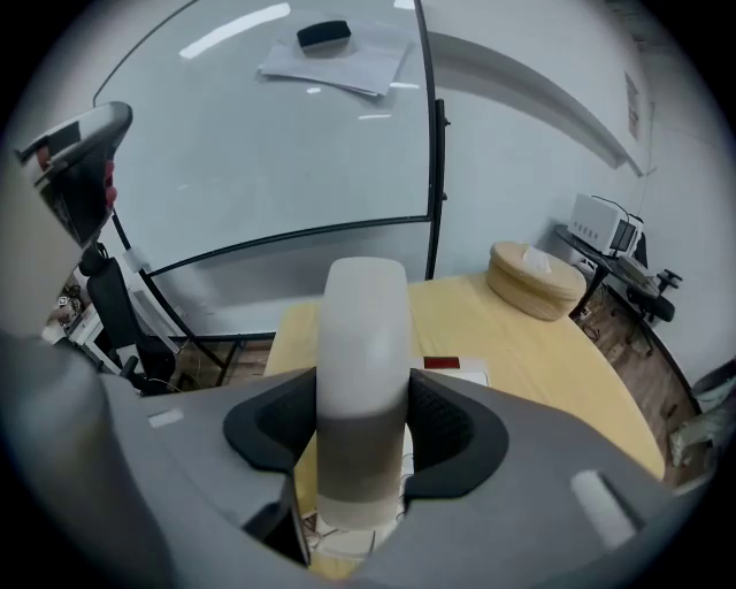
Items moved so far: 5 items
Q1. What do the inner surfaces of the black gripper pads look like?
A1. The visible inner surface of the right pad has a fine, textured pattern.

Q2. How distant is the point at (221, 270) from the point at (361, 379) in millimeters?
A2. The Euclidean distance from the point at (361, 379) to the point at (221, 270) measures 1078 millimeters.

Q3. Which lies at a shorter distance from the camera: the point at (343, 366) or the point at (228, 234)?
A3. The nearer to the camera, of the point at (343, 366) and the point at (228, 234), is the point at (343, 366).

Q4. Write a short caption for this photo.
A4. Gripper holding a pale object over a table

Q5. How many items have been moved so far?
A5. 5 items

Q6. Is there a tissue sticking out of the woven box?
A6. Yes, a white one

